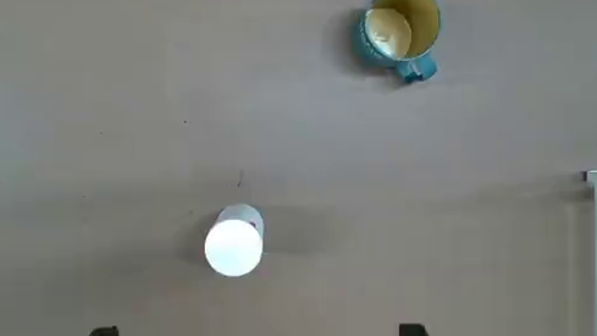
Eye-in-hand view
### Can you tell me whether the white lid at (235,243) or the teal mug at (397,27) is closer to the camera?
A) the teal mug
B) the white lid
B) the white lid

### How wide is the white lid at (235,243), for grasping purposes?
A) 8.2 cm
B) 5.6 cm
B) 5.6 cm

